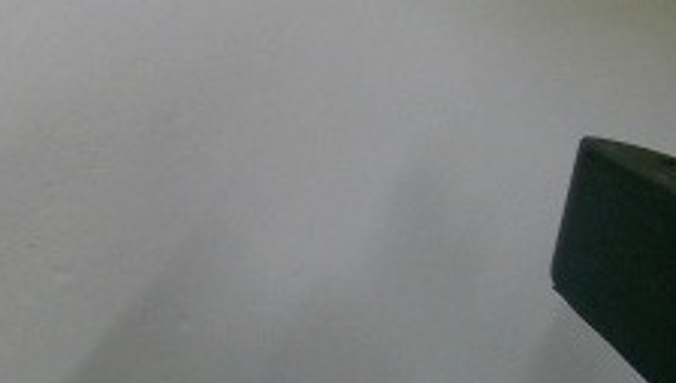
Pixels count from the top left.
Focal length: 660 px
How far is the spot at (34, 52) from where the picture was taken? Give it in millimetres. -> Depth: 157 mm.
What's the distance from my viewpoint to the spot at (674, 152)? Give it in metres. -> Roughly 0.156 m from the viewpoint.
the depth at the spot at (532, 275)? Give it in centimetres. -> 14.0 cm.
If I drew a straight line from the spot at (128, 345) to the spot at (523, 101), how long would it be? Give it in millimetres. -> Around 104 mm, point to point.
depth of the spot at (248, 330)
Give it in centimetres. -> It's roughly 12.9 cm from the lens.
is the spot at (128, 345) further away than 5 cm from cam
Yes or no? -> yes
